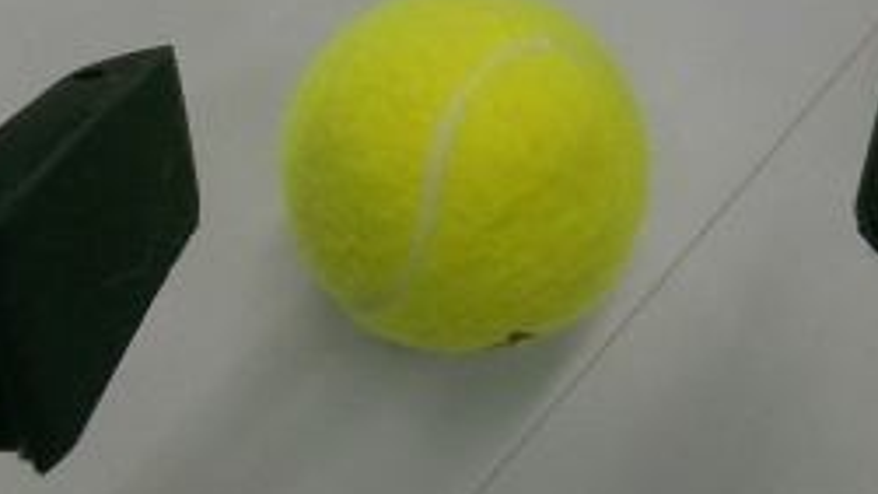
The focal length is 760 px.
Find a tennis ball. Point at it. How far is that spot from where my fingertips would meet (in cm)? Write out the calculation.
Where the fingertips would meet: pixel (512, 118), depth ≈ 10.8 cm
Tennis ball: pixel (466, 159), depth ≈ 11.0 cm
Ahead = object depth - fingertip depth = 11.0 - 10.8 = 0.2 cm
Right of the fingertips ≈ -0.6 cm
Down from the fingertips ≈ 0.6 cm
Total distance = √(ahead² + right² + down²) = √(0.2² + (-0.6)² + 0.6²) = 0.9 cm
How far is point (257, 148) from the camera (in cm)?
17.0
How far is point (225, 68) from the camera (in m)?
0.175
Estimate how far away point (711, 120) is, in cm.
19.0
